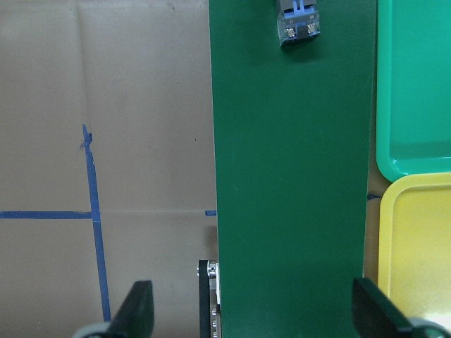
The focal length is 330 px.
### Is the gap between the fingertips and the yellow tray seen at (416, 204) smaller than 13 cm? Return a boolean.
False

